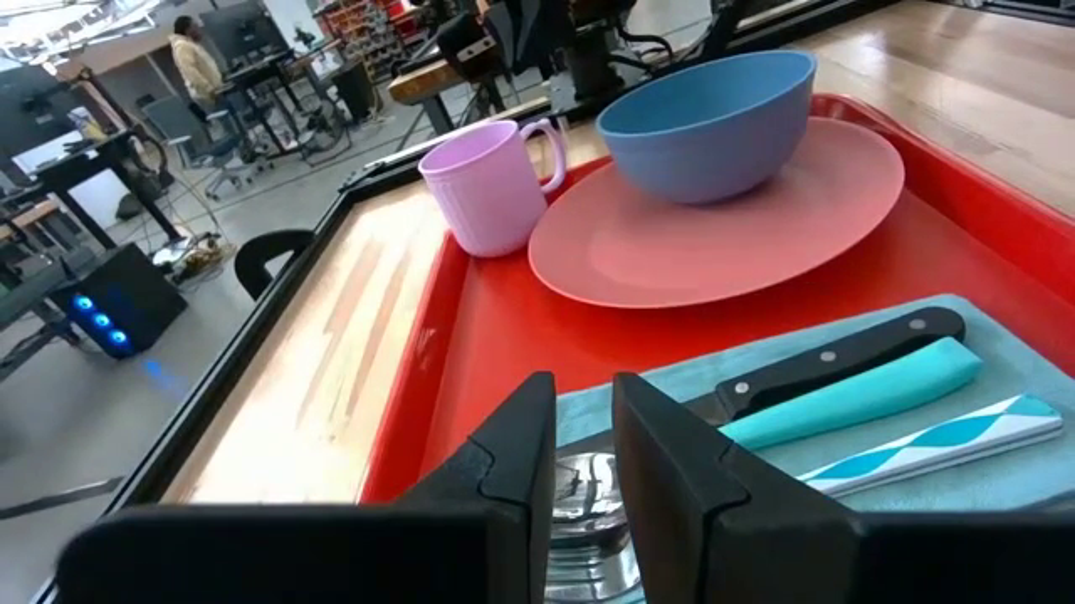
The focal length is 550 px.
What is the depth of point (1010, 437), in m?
0.191
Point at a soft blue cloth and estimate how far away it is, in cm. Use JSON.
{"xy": [1025, 477], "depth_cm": 18.2}
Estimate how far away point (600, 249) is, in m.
0.407
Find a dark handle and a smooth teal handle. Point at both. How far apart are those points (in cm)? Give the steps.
Dark handle: at (857, 353), depth ≈ 24.2 cm
Smooth teal handle: at (912, 380), depth ≈ 22.2 cm
Offset across the image ≈ 1.5 cm
Depth offset = 24.2 − 22.2 = 2.0 cm
Total distance = √(offset across the image² + depth offset²) = √(1.5² + 2.0²) = 2.5 cm
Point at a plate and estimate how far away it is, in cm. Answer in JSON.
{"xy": [632, 250], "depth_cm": 39.0}
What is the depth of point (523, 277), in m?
0.427
